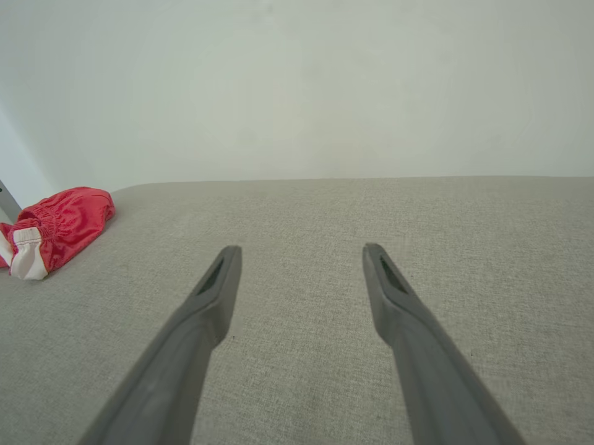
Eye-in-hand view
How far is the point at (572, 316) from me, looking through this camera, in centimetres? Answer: ~17.2 cm.
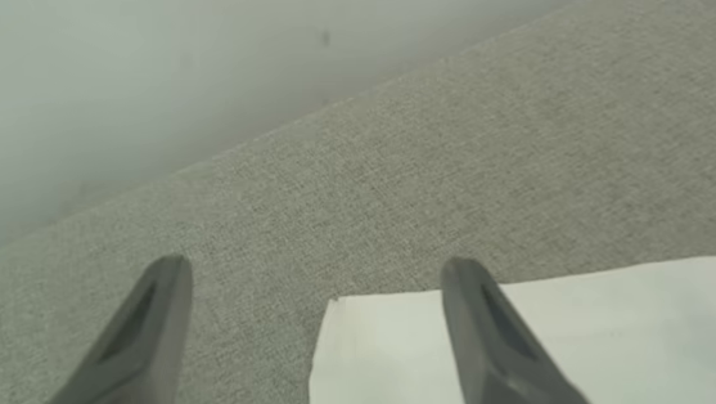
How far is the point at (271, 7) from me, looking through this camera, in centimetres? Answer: ~37.6 cm.
